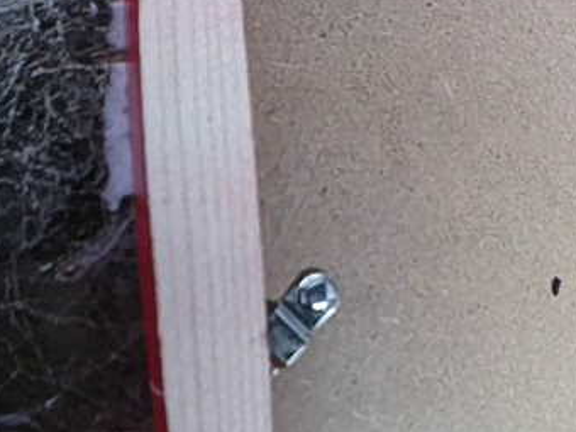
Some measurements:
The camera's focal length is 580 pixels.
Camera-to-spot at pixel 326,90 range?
9.8 cm

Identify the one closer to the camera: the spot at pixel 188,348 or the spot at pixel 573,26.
the spot at pixel 188,348

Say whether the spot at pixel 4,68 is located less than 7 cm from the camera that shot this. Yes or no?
no

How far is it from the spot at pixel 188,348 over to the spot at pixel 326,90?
4.9 cm

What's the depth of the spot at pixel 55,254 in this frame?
9.0 cm

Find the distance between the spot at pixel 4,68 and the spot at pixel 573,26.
11.8 cm

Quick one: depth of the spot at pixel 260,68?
9.5 cm

